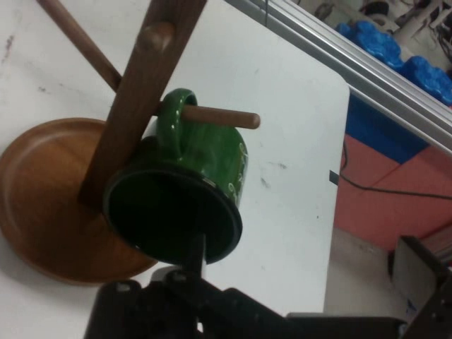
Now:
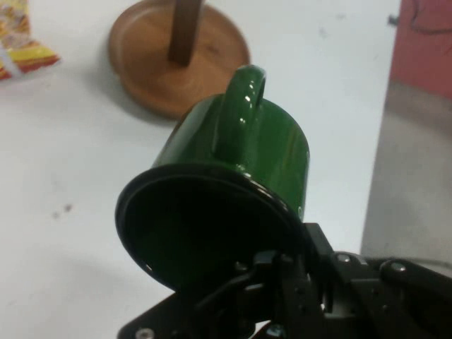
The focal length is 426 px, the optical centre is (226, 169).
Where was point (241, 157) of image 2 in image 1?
moved
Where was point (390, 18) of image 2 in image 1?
[331, 173]
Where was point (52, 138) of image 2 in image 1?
out of view
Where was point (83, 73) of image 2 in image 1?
out of view
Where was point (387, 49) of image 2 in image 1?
[329, 208]
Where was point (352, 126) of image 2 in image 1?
[296, 301]
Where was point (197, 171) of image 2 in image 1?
moved
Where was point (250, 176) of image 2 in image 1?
moved
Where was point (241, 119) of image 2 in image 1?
moved
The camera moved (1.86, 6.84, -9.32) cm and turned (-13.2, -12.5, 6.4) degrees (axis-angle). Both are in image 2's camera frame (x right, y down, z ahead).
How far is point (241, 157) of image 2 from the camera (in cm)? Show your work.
Match in image 1: it moved, so can't triangulate
Depth ~ 15.0 cm
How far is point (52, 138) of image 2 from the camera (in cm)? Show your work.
Match in image 1: out of view, so can't triangulate
Depth ~ 40.3 cm
